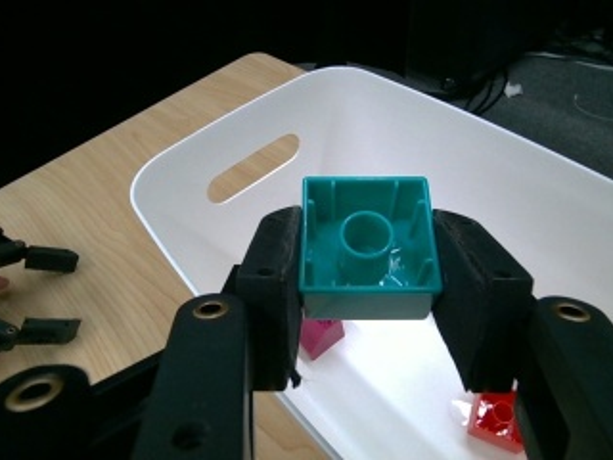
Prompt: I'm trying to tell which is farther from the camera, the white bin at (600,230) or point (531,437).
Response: the white bin at (600,230)

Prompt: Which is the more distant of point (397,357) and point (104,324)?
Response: point (104,324)

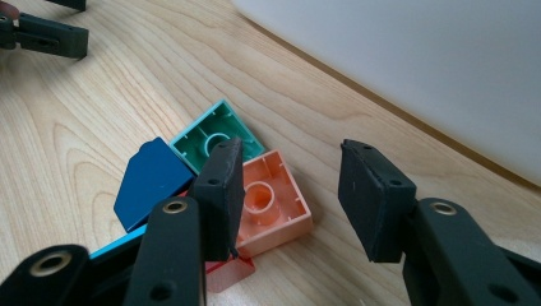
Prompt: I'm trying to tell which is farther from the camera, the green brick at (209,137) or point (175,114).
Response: point (175,114)

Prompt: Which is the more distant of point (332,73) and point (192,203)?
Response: point (332,73)

